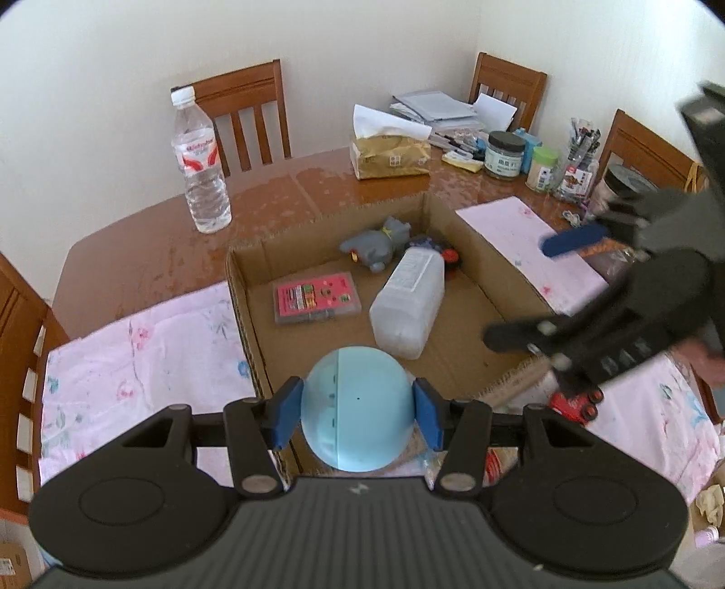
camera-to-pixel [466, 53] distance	1179 mm
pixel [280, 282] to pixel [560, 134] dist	1245 mm
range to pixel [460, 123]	1058 mm
